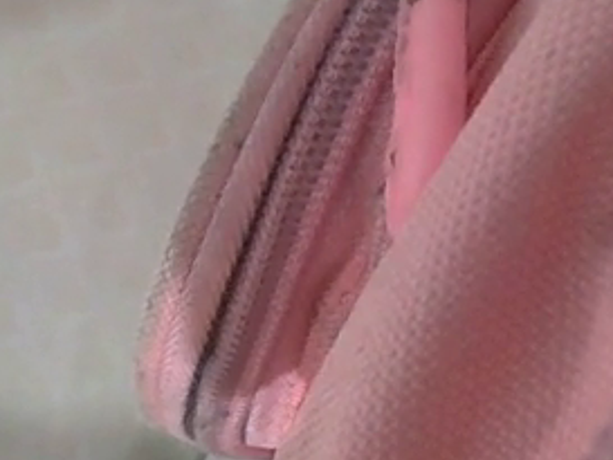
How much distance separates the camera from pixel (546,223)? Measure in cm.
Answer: 6.3 centimetres
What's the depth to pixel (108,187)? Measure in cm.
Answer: 64.2 centimetres
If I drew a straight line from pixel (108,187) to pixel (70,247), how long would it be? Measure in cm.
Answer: 5.1 centimetres
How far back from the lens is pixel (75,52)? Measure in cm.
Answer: 63.3 centimetres
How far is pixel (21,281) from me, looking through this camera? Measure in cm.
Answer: 61.6 centimetres
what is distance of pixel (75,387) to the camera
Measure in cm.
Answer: 63.0 centimetres
